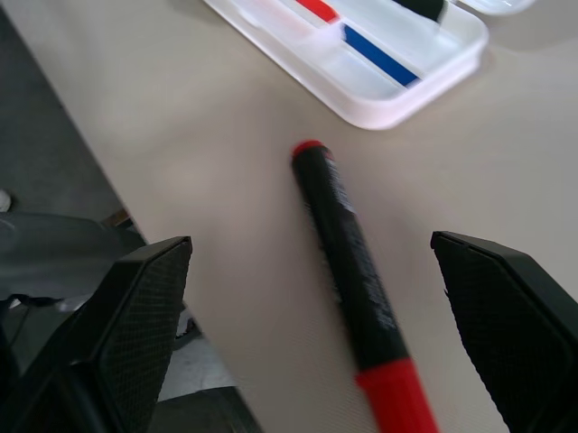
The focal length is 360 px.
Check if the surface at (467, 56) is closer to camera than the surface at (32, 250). yep
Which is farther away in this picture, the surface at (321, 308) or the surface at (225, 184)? the surface at (225, 184)
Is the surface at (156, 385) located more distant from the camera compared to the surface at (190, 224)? nope
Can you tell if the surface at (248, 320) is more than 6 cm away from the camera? yep
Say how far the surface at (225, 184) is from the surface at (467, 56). 13.6 cm
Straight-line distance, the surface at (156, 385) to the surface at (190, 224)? 9.8 cm
